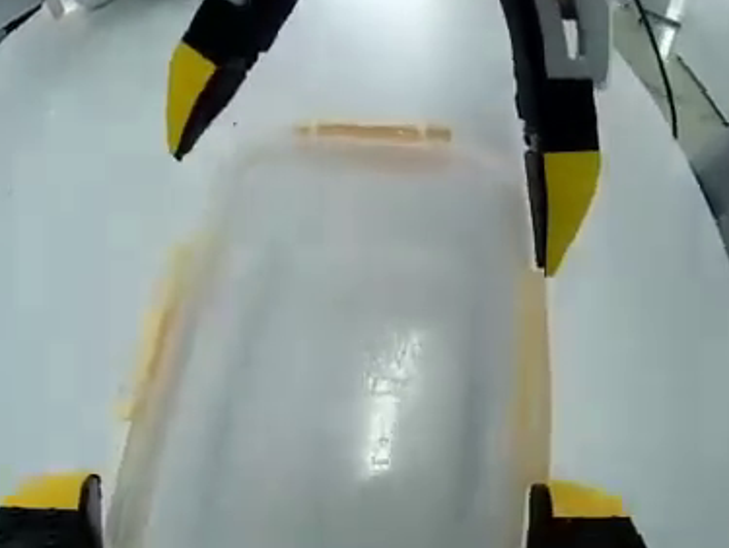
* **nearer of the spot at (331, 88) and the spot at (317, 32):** The spot at (331, 88)
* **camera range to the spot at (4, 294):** 21 centimetres
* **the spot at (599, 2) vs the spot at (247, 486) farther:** The spot at (247, 486)
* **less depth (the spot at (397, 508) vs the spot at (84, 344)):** The spot at (397, 508)
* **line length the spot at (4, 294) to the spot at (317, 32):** 35 centimetres
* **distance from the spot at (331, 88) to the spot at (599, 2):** 22 centimetres
